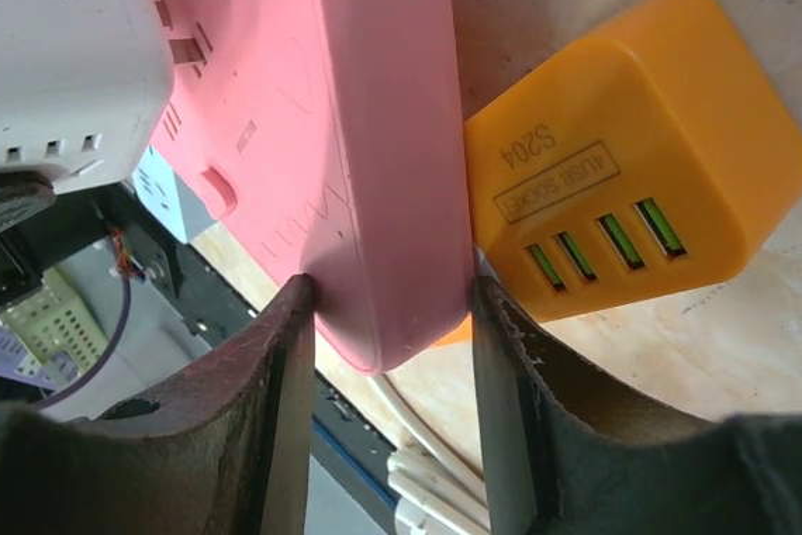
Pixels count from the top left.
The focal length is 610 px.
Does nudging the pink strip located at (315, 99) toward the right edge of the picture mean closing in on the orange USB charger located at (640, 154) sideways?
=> yes
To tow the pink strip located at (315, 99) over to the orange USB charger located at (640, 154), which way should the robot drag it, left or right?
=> right
